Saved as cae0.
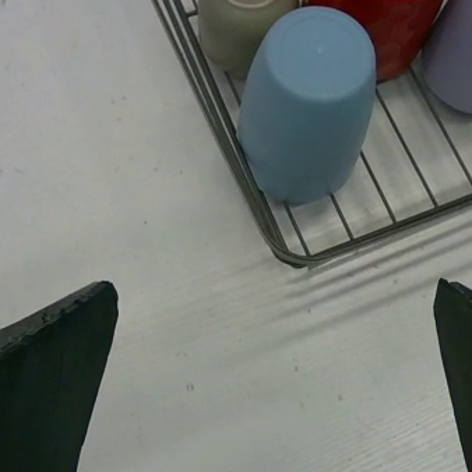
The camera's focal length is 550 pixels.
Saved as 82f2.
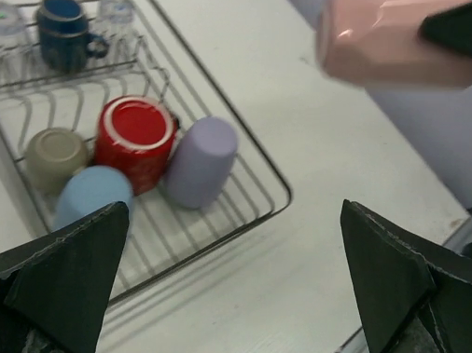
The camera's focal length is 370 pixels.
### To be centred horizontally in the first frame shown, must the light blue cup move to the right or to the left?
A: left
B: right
A

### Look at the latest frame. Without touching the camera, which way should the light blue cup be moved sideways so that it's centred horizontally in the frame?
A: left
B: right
B

